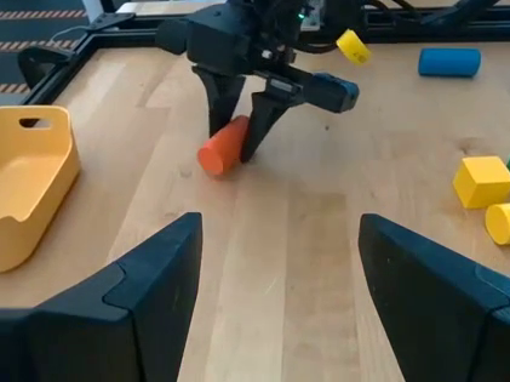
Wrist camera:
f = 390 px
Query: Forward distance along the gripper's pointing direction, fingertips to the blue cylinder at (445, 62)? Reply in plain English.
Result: The blue cylinder at (445, 62): 36.7 cm.
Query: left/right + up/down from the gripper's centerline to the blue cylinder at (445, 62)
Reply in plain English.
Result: Shift it 21.8 cm right and 1.8 cm up.
